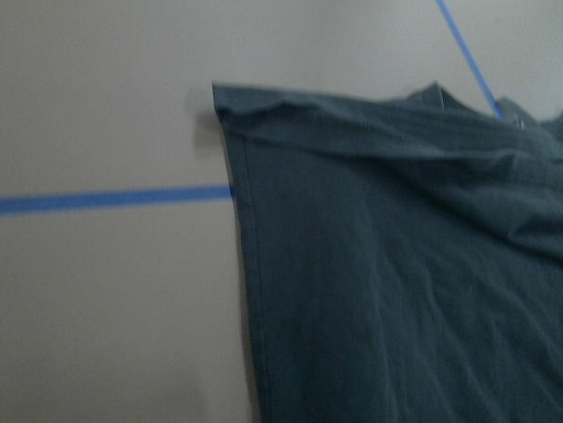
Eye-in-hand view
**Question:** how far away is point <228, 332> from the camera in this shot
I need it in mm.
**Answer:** About 250 mm

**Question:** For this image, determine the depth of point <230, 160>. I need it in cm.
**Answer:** About 29.6 cm

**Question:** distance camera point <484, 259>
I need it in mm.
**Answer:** About 338 mm

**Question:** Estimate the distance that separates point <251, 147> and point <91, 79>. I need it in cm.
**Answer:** About 11.1 cm

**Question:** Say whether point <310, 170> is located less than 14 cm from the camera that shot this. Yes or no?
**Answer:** No

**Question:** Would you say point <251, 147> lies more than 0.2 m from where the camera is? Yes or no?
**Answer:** Yes

